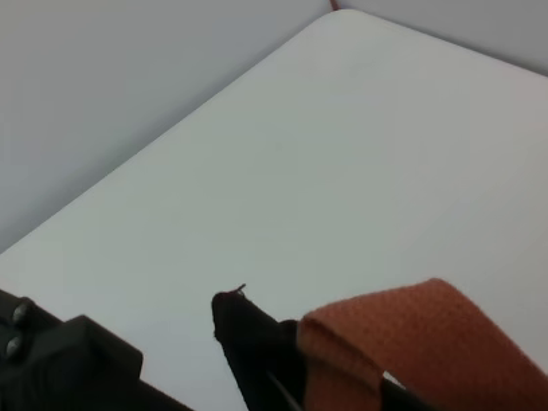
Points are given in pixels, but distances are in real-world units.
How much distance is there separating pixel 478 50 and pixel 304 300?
25.1cm

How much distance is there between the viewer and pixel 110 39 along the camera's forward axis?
2.155ft

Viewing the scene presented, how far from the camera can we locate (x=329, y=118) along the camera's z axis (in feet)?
2.05

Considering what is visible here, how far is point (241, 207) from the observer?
1.925 feet

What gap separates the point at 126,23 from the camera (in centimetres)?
65.9

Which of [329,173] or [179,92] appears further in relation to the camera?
[179,92]

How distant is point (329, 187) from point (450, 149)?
0.08m

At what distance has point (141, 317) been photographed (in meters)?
0.54

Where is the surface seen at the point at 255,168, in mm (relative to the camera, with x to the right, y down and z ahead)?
(-14, -28, 613)

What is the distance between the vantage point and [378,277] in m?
0.49

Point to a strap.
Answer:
[427, 357]

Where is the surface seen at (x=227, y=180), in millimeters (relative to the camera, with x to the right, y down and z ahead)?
(-35, -19, 617)

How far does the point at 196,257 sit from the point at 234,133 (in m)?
0.13

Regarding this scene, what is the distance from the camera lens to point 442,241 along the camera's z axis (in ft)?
1.62

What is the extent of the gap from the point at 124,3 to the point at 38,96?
0.331 ft

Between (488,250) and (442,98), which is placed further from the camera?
(442,98)

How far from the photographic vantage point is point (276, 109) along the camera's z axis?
66.1cm
